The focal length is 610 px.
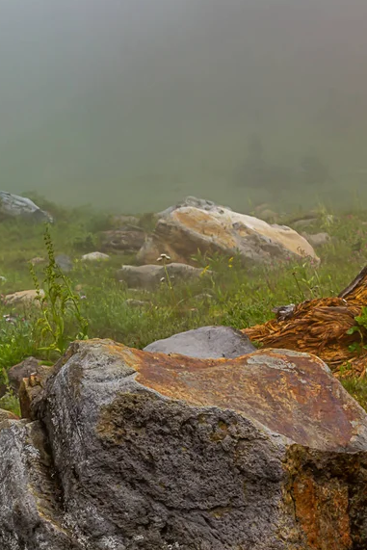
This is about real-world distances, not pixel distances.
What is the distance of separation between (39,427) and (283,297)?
7.41m

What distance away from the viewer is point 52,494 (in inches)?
115

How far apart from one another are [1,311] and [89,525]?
36.9 ft

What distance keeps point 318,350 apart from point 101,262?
1492 cm

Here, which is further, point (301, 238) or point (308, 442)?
point (301, 238)

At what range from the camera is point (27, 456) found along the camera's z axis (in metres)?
3.09

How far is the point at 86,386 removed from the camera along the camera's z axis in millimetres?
2998

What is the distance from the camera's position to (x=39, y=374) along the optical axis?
410 cm

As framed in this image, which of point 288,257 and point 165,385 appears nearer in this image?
point 165,385

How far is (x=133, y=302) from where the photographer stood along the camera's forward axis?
1284 cm

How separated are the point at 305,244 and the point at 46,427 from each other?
17538 millimetres

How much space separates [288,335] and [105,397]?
15.9 ft

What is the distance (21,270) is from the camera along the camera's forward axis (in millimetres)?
22179

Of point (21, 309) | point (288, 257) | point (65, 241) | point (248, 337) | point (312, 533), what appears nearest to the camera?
point (312, 533)

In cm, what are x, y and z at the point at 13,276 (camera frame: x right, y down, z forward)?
(-573, 6, 2051)

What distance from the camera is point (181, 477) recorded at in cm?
278

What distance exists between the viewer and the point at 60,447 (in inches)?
119

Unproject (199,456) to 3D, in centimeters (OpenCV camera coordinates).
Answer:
(8, 83, 280)

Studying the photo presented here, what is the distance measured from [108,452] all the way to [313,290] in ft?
26.3

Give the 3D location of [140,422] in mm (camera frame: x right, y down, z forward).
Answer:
(-201, 685, 2840)

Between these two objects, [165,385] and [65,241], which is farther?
[65,241]

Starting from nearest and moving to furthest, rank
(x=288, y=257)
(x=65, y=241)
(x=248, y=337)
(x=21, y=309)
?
(x=248, y=337), (x=21, y=309), (x=288, y=257), (x=65, y=241)

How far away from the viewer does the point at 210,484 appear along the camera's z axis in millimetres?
2774
